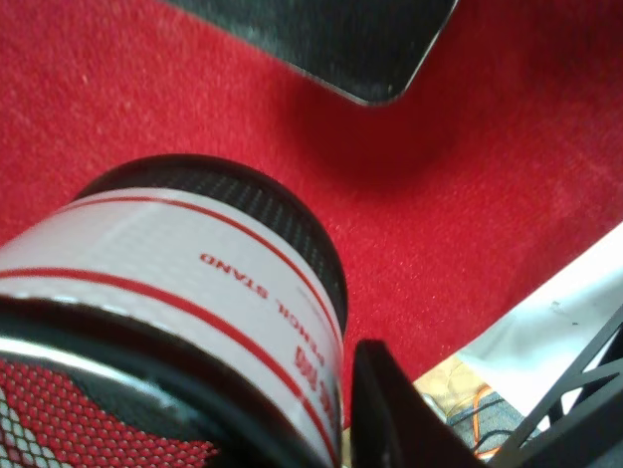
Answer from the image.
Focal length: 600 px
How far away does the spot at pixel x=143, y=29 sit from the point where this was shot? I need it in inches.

9.0 in

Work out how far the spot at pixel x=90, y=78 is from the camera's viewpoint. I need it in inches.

9.4 in

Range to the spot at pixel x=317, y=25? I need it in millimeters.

201 mm

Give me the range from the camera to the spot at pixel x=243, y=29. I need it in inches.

8.0 in

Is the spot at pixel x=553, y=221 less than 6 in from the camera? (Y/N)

N

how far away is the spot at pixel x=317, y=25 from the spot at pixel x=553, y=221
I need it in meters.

0.134 m

